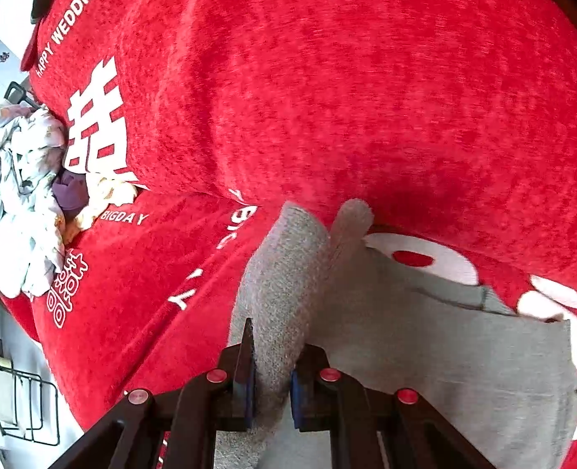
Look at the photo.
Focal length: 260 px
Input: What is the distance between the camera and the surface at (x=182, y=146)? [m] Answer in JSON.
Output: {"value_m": 0.279}
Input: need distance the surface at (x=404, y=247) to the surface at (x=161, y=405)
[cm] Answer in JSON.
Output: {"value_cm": 25.9}
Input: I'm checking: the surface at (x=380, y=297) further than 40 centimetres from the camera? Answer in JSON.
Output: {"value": false}
